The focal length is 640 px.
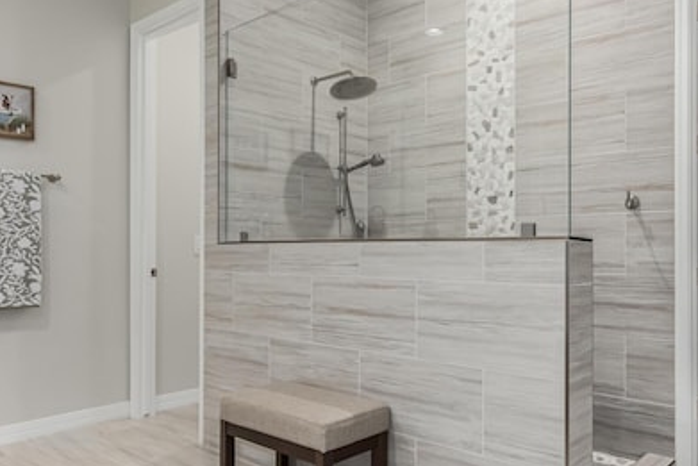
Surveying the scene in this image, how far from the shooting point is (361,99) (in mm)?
2623

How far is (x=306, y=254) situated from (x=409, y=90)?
83 centimetres

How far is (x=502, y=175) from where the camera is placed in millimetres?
2272

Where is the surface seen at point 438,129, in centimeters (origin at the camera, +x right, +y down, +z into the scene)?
(34, -39, 238)

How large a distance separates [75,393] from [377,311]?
7.13ft

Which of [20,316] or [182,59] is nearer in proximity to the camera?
[20,316]

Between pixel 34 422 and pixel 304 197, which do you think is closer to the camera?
pixel 304 197

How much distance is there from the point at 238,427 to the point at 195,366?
193 centimetres

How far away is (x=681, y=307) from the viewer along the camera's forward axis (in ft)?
8.72

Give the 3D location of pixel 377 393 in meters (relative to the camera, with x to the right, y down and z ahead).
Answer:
(0.11, 0.60, 2.46)

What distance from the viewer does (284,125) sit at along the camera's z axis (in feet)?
9.85

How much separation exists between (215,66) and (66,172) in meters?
1.08

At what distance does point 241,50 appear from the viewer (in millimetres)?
3278

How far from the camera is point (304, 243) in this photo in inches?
111

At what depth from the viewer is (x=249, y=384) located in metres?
3.08

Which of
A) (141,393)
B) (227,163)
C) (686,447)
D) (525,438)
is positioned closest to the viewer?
(525,438)

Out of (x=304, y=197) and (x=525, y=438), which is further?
(x=304, y=197)

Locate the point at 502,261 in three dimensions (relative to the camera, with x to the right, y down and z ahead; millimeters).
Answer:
(504, 92, 2085)

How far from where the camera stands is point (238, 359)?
10.3ft

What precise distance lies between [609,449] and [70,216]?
3080 millimetres

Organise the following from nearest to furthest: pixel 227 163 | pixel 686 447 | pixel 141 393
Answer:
1. pixel 686 447
2. pixel 227 163
3. pixel 141 393

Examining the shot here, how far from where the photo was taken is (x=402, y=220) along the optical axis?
2.42m

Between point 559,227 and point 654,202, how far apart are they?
90 centimetres
